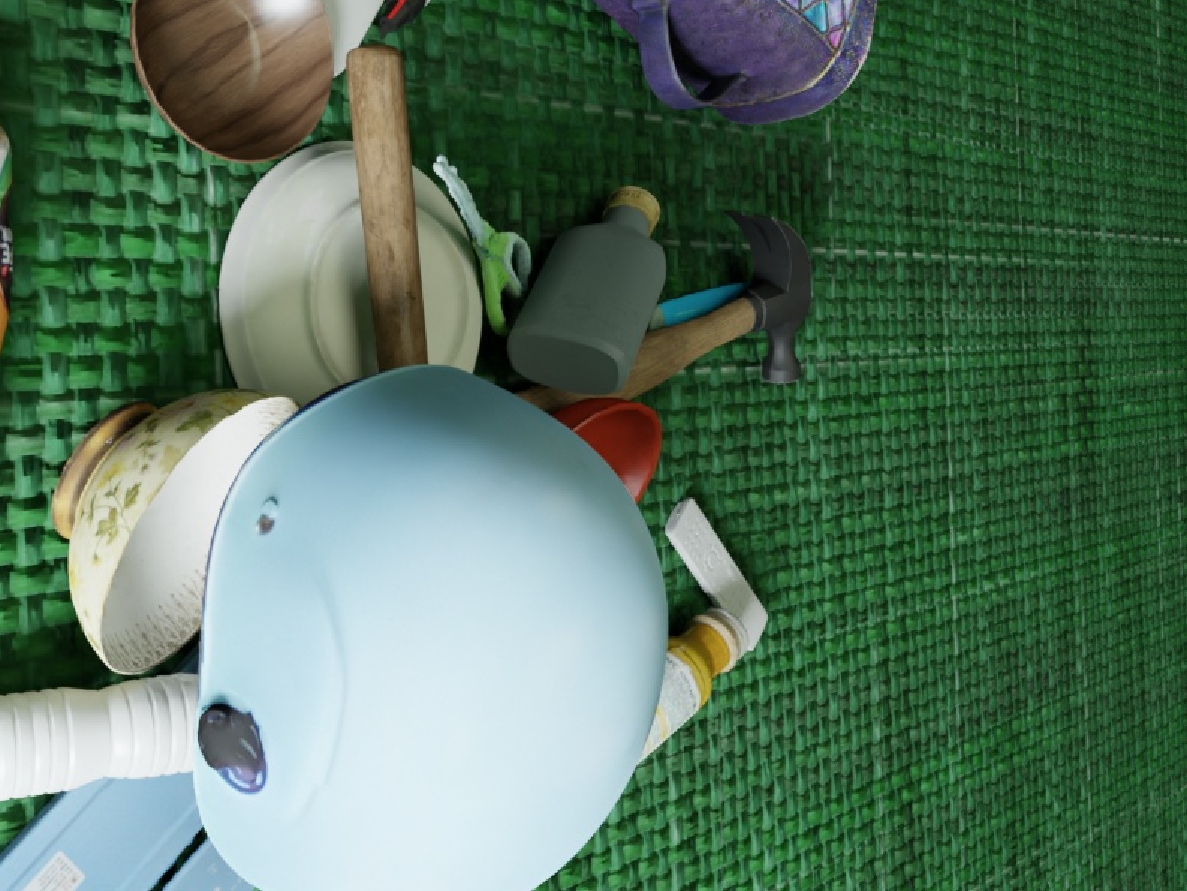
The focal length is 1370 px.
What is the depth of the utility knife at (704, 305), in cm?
98.4
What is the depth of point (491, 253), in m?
0.752
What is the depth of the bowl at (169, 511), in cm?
62.1
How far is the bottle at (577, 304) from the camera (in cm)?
84.0
